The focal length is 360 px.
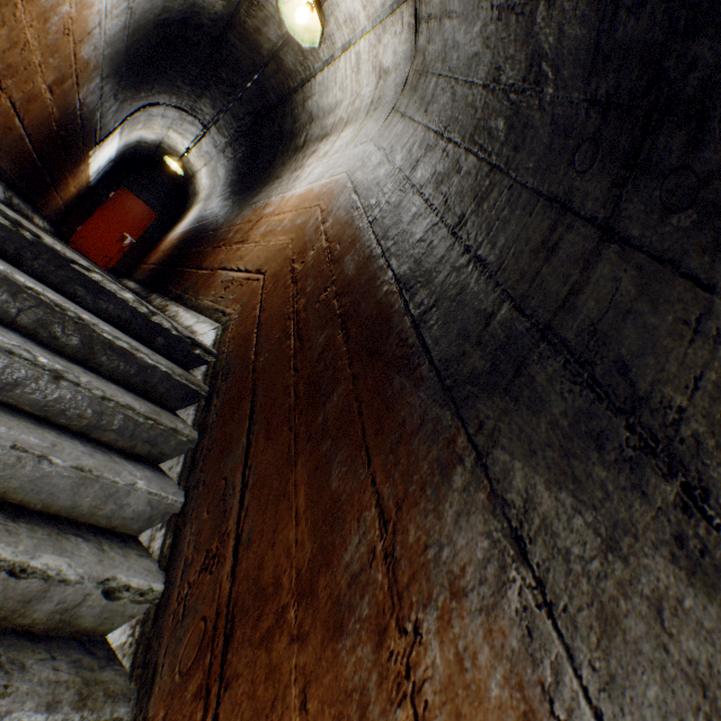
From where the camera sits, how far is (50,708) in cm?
87

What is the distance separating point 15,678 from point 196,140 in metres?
8.36

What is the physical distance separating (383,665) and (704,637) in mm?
505

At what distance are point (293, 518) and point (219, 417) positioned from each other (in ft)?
2.66

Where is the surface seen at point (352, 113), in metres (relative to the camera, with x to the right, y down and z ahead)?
(-0.08, -2.28, 3.32)

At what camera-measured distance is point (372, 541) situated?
840 millimetres

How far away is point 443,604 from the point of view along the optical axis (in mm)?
677

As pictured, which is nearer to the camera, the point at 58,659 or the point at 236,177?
the point at 58,659

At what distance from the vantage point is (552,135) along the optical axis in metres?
1.22

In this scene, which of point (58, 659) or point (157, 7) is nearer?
point (58, 659)

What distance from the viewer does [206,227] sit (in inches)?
216

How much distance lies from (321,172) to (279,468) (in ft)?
8.87

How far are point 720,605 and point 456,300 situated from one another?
2.78 ft

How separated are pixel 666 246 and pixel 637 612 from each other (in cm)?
71

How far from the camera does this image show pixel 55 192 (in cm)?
579

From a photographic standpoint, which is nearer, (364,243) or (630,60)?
(630,60)

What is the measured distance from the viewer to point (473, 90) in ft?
5.87

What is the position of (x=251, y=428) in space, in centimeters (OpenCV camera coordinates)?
(-43, 27, 144)

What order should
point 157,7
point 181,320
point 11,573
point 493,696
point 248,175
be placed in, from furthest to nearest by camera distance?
point 248,175 → point 157,7 → point 181,320 → point 11,573 → point 493,696

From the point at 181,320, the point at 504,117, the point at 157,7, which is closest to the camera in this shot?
the point at 504,117

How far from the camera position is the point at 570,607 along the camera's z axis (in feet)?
1.86

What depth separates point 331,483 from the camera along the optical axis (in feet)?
3.34

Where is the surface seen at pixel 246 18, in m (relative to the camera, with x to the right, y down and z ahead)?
(-1.20, -3.59, 3.79)
